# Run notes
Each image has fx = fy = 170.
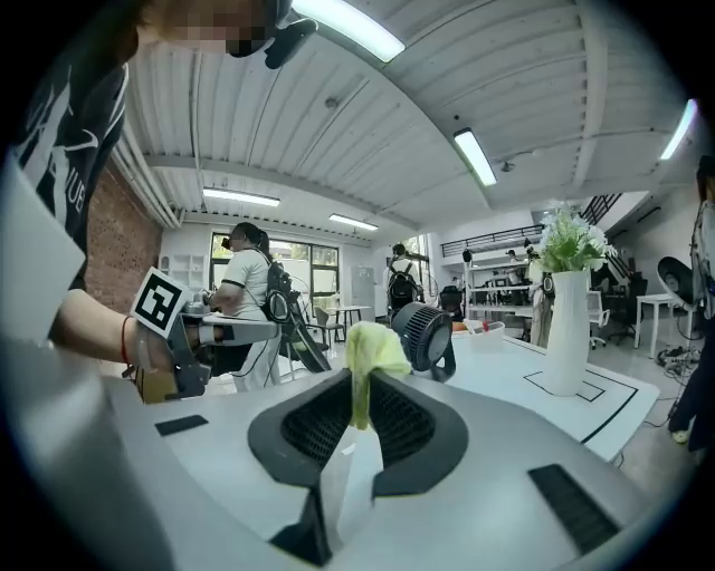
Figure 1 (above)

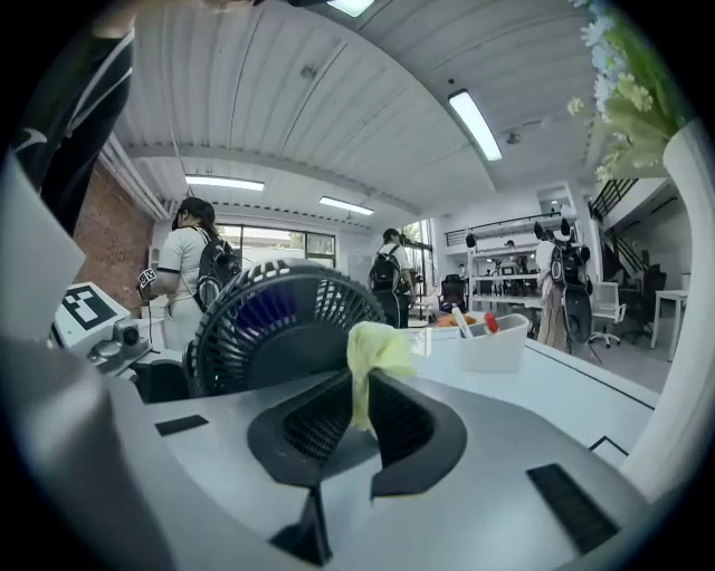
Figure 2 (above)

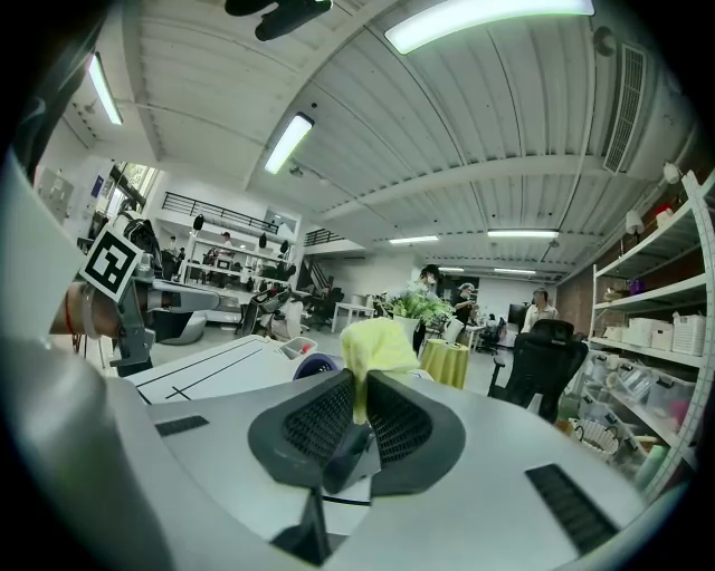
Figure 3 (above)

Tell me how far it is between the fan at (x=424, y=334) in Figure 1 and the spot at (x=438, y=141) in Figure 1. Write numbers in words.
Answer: Two thousand four hundred forty-nine millimetres.
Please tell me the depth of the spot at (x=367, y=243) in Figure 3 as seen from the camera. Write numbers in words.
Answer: Four thousand seven hundred ninety-six millimetres.
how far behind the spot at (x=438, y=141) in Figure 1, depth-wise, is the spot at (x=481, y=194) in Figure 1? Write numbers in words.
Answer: Seven hundred seventy-one millimetres.
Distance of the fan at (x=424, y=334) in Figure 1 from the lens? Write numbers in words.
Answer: Three hundred two millimetres.
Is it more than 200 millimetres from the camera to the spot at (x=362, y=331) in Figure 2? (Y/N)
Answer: N.
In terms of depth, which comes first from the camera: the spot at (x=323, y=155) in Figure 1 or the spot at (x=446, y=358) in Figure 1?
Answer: The spot at (x=446, y=358) in Figure 1.
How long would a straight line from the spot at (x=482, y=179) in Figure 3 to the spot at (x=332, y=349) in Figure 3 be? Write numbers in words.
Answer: Three thousand three hundred ninety-two millimetres.
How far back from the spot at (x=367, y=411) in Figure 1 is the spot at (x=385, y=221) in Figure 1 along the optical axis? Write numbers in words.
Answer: Three thousand eight hundred seven millimetres.
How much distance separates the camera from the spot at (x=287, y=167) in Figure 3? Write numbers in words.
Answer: Two thousand three hundred nine millimetres.
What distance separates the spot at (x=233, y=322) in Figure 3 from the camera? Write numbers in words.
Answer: Two thousand six hundred sixty-nine millimetres.
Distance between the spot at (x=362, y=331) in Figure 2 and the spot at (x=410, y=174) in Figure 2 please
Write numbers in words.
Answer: Three thousand two hundred twenty-five millimetres.
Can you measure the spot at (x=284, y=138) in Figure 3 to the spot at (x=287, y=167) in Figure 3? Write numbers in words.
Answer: One thousand one hundred twenty-nine millimetres.
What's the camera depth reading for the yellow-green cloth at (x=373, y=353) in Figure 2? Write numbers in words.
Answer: One hundred two millimetres.
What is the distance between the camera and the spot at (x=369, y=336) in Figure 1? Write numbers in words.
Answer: One hundred four millimetres.
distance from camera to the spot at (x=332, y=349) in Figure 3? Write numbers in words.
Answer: Two thousand eight hundred fifty-nine millimetres.
